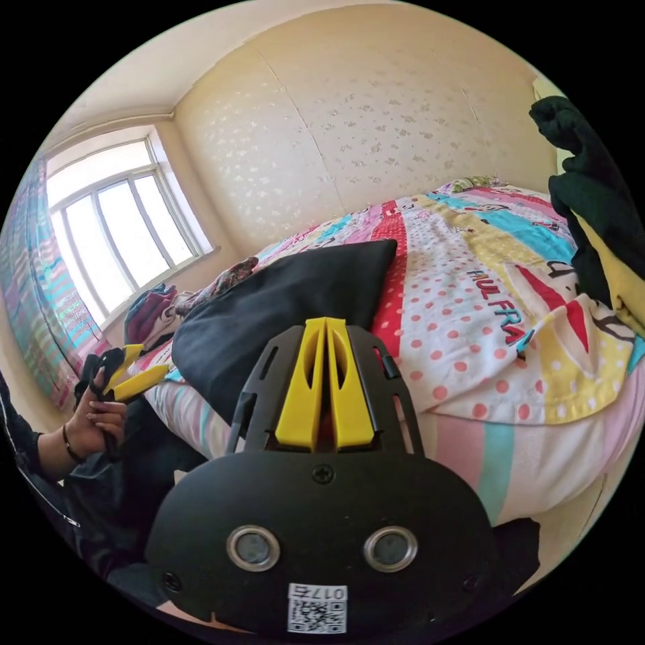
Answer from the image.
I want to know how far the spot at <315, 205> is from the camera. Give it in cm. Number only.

140.7

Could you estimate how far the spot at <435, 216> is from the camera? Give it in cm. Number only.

41.5

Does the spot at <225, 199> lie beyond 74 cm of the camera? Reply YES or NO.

YES

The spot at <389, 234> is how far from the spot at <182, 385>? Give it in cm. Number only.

56.4

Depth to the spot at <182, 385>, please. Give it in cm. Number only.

22.9

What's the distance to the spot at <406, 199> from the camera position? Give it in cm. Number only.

101.0

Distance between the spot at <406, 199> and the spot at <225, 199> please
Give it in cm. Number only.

178.3

